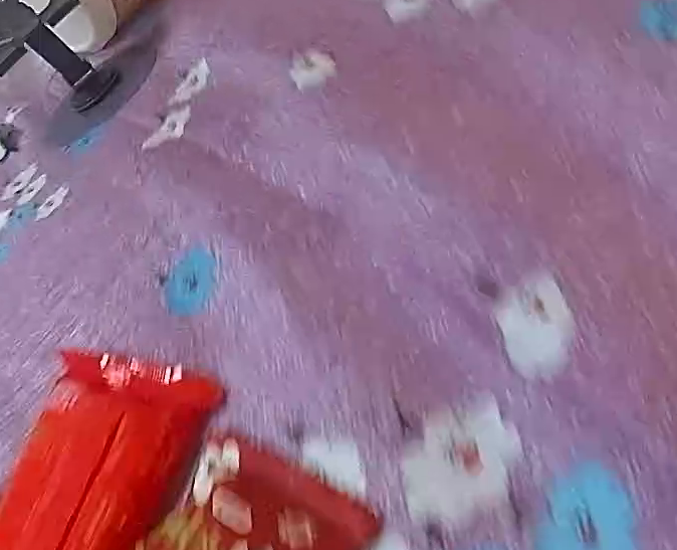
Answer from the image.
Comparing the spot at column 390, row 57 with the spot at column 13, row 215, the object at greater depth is the spot at column 13, row 215.
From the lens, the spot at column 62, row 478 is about 14.6 cm away.
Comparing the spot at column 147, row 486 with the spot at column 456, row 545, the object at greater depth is the spot at column 147, row 486.
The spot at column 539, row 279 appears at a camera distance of 13.3 cm.
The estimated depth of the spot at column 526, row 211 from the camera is 14.4 cm.
